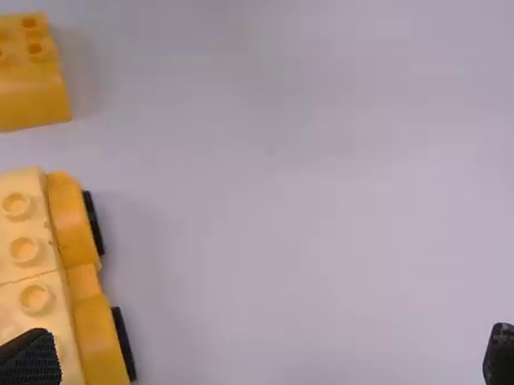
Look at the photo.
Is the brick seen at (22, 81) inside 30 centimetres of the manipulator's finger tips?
Yes.
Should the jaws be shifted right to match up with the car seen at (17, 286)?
No.
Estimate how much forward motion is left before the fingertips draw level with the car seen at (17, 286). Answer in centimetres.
3.7 centimetres.
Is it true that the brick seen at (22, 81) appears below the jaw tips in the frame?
No.
